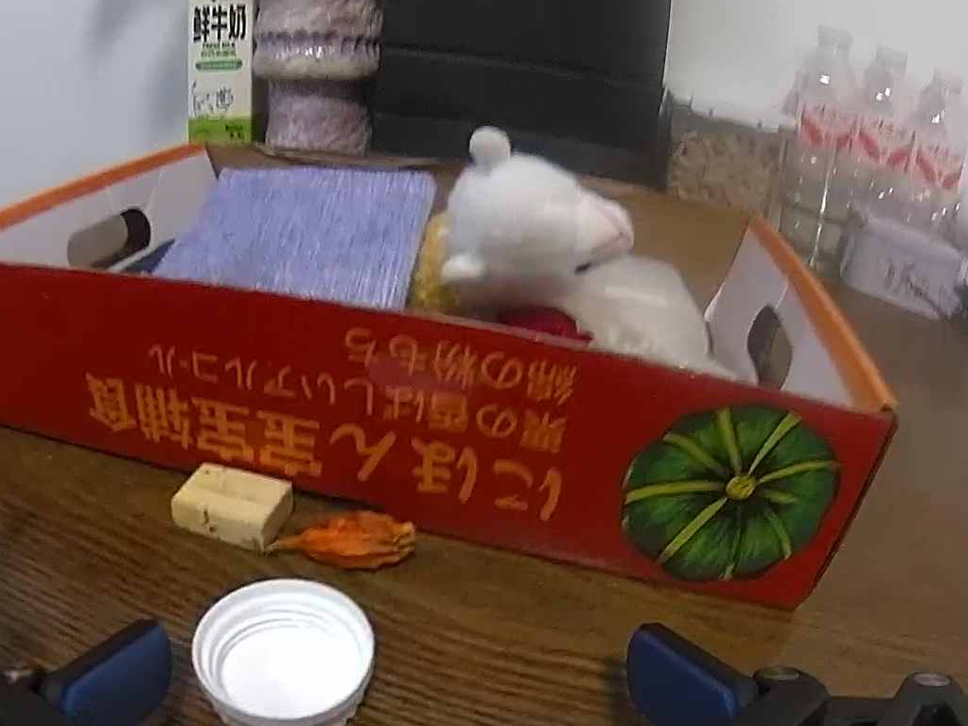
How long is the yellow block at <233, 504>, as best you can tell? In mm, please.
About 35 mm.
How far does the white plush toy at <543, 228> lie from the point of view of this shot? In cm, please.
About 21.2 cm.
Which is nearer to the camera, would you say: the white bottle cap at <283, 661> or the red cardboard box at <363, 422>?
The white bottle cap.
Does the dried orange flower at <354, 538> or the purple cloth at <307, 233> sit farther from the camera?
The purple cloth.
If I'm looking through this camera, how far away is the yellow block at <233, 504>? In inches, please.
About 8.0 in.
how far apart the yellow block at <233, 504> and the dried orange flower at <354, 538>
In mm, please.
About 38 mm.
